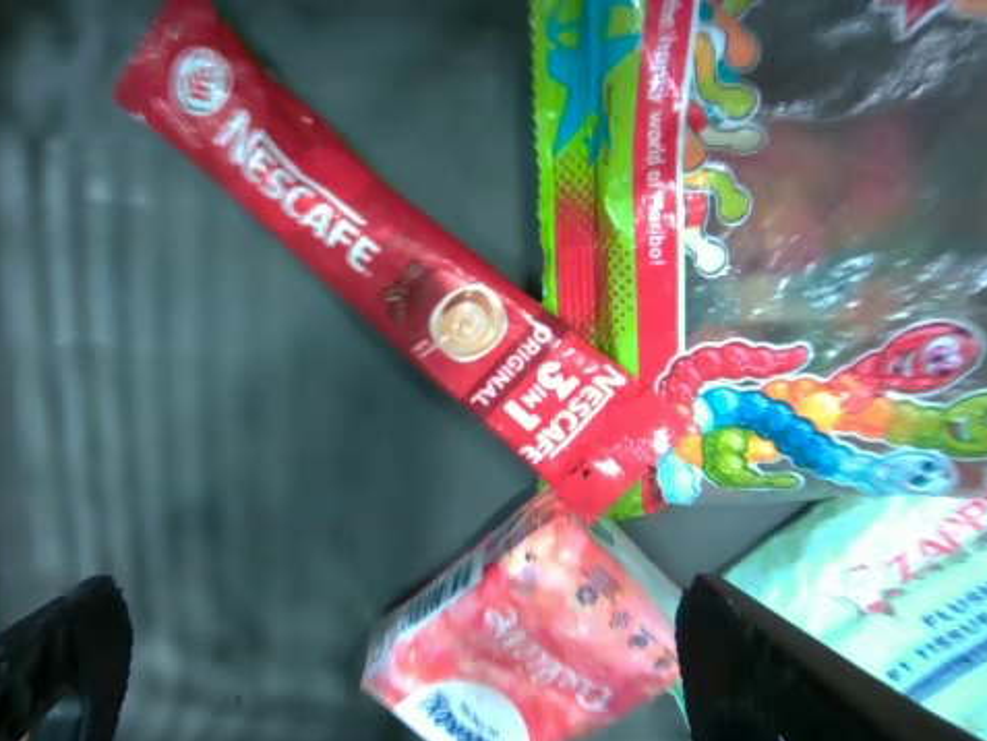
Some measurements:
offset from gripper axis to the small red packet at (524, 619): Right: 0.028 m, then down: 0.051 m
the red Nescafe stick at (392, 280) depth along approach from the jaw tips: 0.077 m
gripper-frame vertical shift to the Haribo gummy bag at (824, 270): Up: 0.031 m
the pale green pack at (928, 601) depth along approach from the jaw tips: 0.051 m
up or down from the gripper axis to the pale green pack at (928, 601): Down
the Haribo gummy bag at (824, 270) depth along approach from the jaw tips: 0.062 m
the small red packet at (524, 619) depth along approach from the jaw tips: 0.047 m
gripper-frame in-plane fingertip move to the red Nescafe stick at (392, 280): Left: 0.004 m, then up: 0.023 m
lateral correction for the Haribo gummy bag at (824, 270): Right
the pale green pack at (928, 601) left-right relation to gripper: Right
